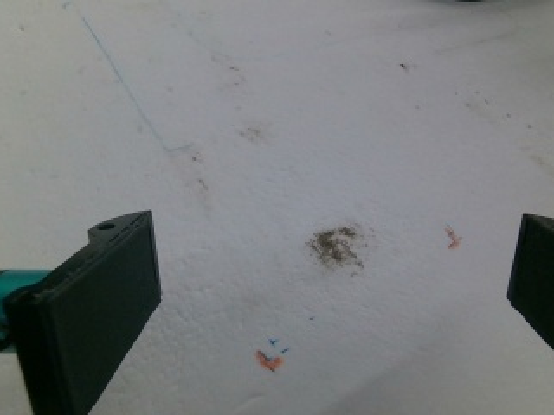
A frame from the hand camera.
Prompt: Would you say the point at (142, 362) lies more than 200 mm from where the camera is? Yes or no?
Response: No

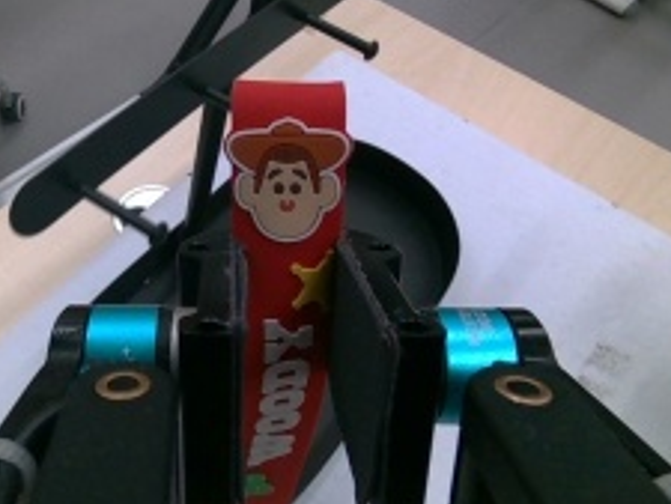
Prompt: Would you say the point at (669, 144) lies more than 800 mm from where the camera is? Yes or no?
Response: Yes

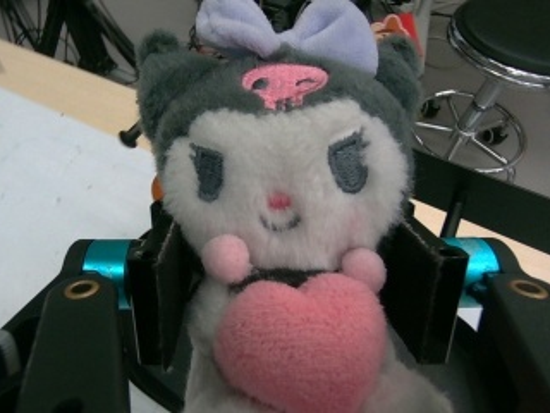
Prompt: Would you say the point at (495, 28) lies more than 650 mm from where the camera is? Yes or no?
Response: Yes

